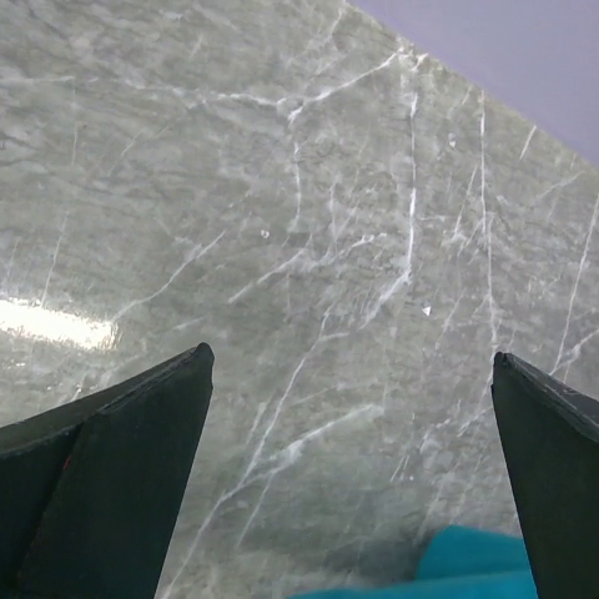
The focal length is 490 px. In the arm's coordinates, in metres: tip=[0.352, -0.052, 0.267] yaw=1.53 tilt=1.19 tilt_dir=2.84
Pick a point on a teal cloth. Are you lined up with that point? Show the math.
Teal cloth: at (467, 562)
Where the gripper would land if lowered vertically: (179, 391)
Error right in the picture ≈ 0.224 m
Error up in the picture ≈ -0.131 m
Picture right, in the arm's axes = (cos(yaw), sin(yaw)) = (cos(1.53), sin(1.53)) = (0.041, 0.999)
Picture up, in the arm's axes = (-sin(yaw), cos(yaw)) = (-0.999, 0.041)
Move = error right * picture right + error up * picture up = 0.224 * (0.041, 0.999) + (-0.131) * (-0.999, 0.041) = (0.140, 0.218) m
New position = tip + move = (0.352, -0.052) + (0.140, 0.218) = (0.492, 0.166) m
Length of the move = sqrt(0.140^2 + 0.218^2) = 0.259 m
Lined up (within 0.02 m)? 0.259 >= 0.02, so no
